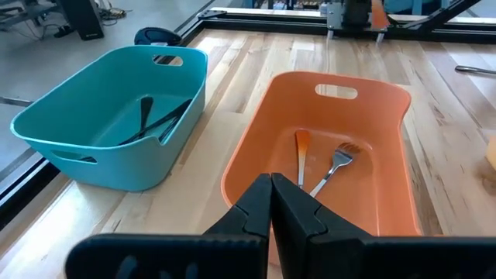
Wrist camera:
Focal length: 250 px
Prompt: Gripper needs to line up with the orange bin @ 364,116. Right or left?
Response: right

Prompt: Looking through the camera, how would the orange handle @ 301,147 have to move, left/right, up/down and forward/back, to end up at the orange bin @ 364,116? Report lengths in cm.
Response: right: 7.5 / up: 3.7 / back: 0.4

